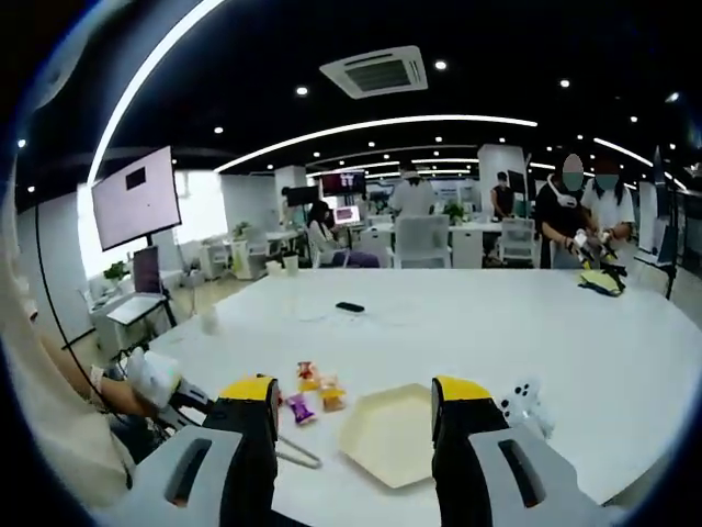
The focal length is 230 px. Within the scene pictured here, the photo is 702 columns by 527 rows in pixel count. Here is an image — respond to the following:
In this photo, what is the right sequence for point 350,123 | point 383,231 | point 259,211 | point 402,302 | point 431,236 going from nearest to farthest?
point 402,302
point 431,236
point 383,231
point 350,123
point 259,211

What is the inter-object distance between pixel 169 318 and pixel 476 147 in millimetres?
6367

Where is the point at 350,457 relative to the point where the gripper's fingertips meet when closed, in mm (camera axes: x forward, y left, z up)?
(134, 19, -216)

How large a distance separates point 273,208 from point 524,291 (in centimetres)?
625.5

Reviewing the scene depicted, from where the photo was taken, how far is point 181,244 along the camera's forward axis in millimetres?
3937

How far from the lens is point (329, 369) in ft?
1.695

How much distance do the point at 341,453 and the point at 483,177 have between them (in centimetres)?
596.2

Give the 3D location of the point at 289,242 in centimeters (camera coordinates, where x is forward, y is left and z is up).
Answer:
(403.6, 119.7, 54.6)

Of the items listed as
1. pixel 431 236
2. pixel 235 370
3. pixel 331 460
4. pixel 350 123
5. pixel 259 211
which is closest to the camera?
pixel 331 460

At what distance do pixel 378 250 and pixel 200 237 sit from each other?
4121mm

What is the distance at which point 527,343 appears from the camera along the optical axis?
476 millimetres

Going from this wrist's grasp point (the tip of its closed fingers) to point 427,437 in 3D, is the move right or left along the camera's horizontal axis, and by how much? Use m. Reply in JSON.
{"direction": "right", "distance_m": 0.107}

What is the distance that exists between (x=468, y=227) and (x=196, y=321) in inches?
114.25

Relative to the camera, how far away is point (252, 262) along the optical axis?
155.00 inches

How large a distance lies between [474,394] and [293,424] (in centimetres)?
39.9

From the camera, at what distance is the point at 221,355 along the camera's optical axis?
576mm

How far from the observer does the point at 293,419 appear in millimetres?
366

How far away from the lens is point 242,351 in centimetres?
59.8

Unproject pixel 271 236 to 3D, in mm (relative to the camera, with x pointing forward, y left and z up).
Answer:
(3879, 1484, 632)

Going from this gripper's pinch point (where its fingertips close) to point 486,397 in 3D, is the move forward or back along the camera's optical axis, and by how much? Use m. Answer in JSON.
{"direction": "back", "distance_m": 0.056}

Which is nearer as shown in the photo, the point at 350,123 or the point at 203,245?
the point at 350,123

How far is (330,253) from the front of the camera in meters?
2.314

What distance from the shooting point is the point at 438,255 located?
74.08 inches

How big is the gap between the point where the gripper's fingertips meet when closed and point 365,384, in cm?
37.6

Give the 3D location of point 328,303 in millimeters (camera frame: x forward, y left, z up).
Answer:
(901, 106, -122)

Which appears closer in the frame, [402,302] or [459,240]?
[402,302]
